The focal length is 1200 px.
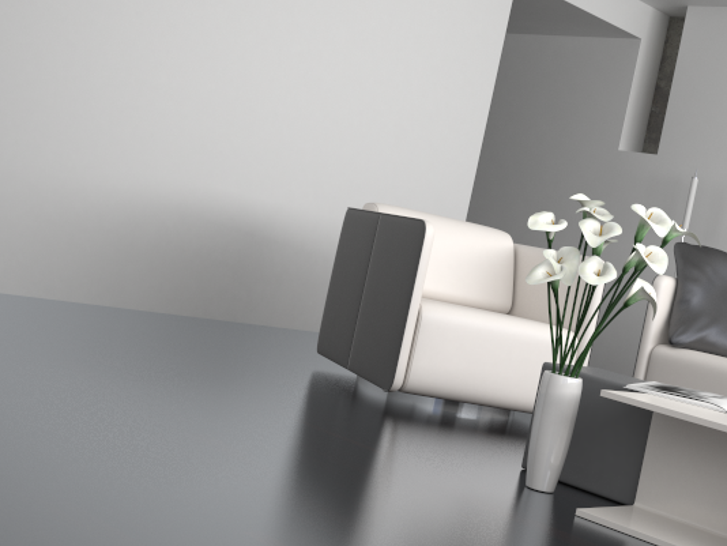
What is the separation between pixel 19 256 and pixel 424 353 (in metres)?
1.97

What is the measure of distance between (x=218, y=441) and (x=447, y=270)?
6.61 feet

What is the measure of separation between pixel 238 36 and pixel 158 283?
1.24m

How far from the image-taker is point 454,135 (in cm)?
691

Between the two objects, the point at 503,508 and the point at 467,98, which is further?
the point at 467,98

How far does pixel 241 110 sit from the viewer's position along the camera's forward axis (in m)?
5.83

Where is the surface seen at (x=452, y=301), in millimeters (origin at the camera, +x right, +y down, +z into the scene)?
(359, 113, 4821)

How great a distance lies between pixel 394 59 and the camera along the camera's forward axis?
648 centimetres

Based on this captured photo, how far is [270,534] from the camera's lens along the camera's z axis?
222cm

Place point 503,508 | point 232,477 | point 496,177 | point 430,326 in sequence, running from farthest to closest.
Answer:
point 496,177 → point 430,326 → point 503,508 → point 232,477

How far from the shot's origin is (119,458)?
2575 millimetres

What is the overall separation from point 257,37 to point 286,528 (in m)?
3.91

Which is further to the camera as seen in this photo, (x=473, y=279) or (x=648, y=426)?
(x=473, y=279)

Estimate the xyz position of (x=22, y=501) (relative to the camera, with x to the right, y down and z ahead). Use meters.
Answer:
(-0.58, 0.39, 2.10)

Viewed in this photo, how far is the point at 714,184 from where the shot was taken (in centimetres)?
753

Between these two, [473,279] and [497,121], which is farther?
[497,121]

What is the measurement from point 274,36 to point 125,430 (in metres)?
3.39

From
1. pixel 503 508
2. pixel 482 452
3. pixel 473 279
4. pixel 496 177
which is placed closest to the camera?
pixel 503 508

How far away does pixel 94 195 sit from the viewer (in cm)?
536

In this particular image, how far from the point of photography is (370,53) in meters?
6.35

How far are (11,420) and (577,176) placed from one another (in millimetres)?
6088

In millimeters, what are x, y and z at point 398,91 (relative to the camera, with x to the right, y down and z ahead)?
(191, -996, 6539)

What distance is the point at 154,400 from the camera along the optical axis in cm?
334
